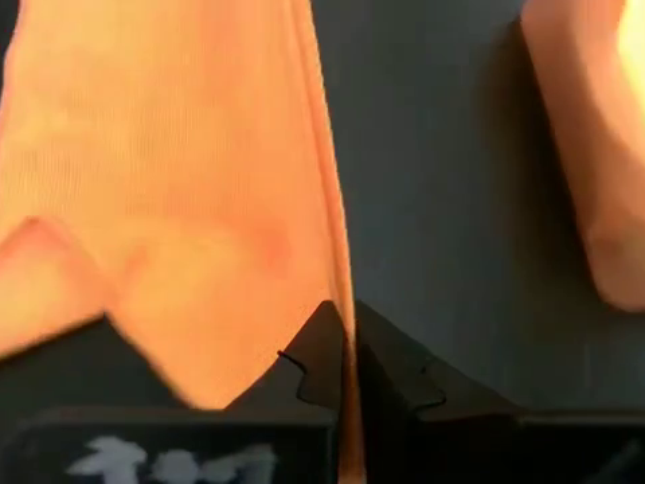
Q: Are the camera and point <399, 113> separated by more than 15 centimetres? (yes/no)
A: Yes
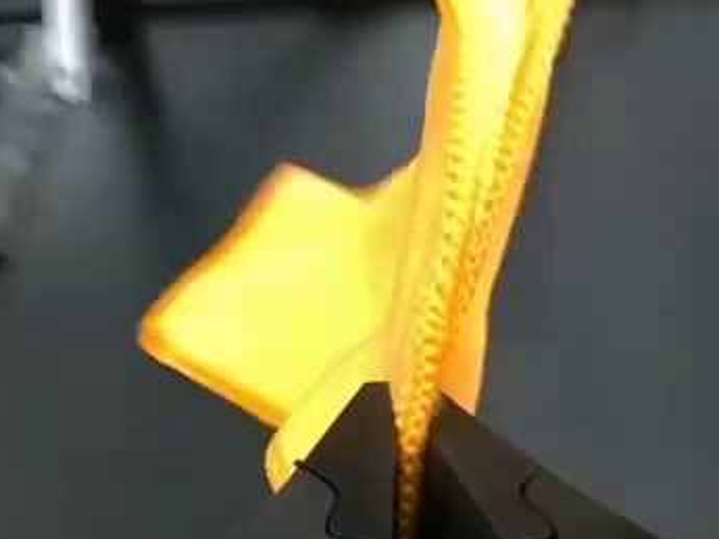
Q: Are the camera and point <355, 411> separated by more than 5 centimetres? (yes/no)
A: Yes
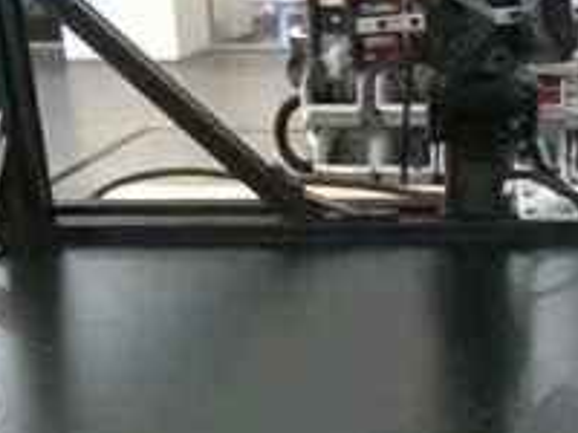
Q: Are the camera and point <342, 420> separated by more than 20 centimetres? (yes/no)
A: Yes
